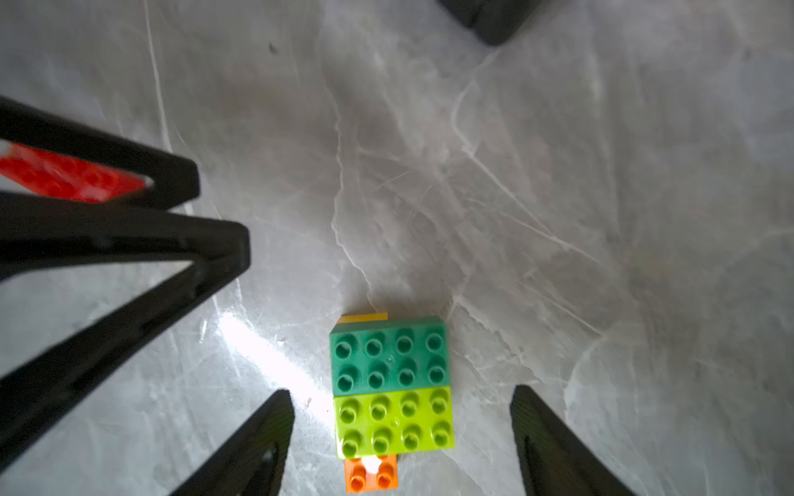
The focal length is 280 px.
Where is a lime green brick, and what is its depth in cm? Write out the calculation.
Pixel: (393, 423)
Edge pixels: (336, 428), (452, 417)
Apparent span = √((452 − 336)² + (428 − 417)²) = 117 px
True span ≈ 6.3 cm
Depth = focal length × true span ÷ apparent span = 280 × 6.3 ÷ 117 = 15.1 cm
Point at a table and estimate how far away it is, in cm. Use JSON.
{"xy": [558, 215], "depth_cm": 19.3}
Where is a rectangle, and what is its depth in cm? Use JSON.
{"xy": [393, 387], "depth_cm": 15.0}
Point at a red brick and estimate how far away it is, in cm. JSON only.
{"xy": [64, 180], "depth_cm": 16.4}
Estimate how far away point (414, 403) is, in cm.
14.8
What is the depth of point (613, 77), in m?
0.195
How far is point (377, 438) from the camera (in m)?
0.146
